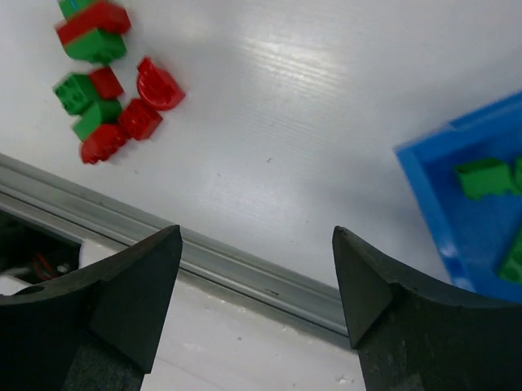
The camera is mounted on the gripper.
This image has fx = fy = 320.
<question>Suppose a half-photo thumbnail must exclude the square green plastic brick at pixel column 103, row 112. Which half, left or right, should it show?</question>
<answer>right</answer>
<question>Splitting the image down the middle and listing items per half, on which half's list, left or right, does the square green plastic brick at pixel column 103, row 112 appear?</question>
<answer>left</answer>
